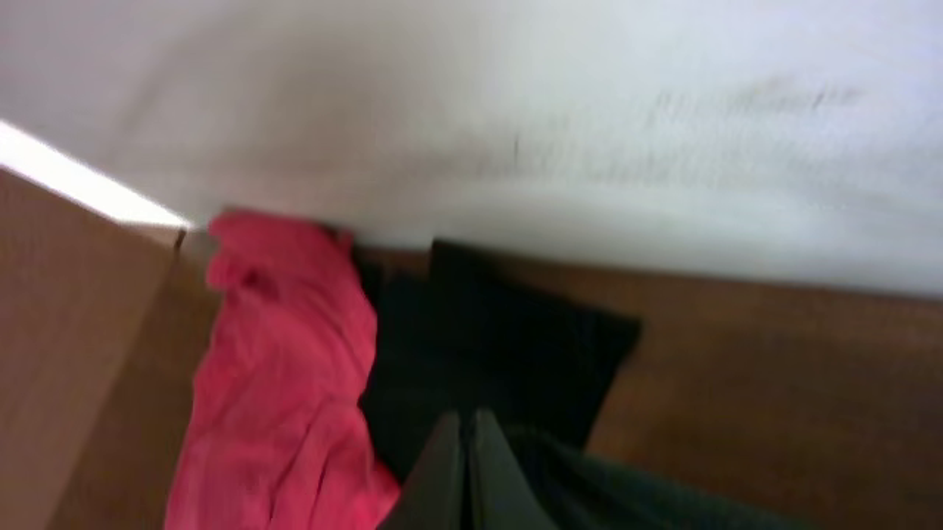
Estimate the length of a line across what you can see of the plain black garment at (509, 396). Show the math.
True size: about 16.1 cm
Edge pixels: (378, 342), (589, 429)
Size in the image = sqrt((589 - 378)^2 + (429 - 342)^2) = 228 px
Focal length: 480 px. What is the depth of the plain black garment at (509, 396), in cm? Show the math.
Distance from the camera = focal length * true size / size in the image = 480 * 16.1 / 228 = 33.9 cm
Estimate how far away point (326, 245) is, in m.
0.381
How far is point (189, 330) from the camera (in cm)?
45.6
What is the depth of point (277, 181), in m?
0.343
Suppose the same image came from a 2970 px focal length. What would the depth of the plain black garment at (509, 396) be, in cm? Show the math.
Distance from the camera = focal length * true size / size in the image = 2970 * 16.1 / 228 = 209.7 cm
